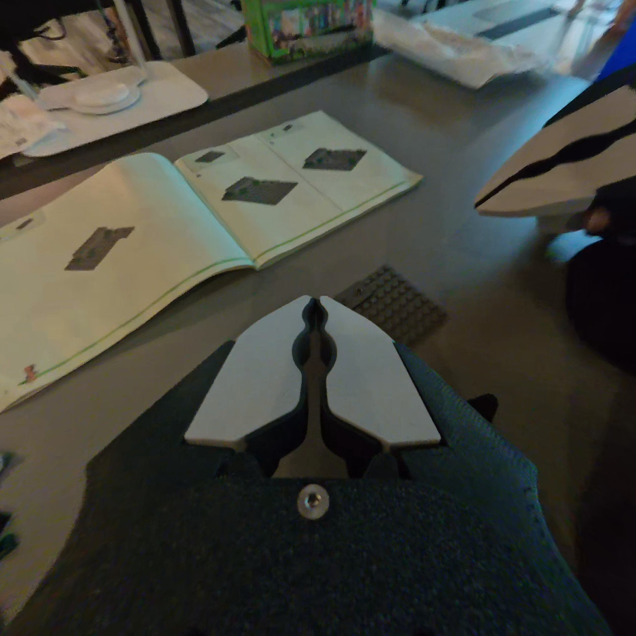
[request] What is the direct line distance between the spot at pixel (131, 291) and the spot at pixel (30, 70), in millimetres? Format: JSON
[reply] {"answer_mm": 2335}
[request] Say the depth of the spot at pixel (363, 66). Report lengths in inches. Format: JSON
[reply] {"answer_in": 16.3}
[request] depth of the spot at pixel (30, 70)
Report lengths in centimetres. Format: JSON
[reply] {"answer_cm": 146.3}
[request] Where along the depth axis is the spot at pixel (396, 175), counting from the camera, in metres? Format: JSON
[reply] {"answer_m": 0.284}
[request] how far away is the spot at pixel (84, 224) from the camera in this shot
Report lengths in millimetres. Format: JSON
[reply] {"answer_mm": 231}
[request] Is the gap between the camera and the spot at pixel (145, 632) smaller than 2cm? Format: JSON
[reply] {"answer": false}
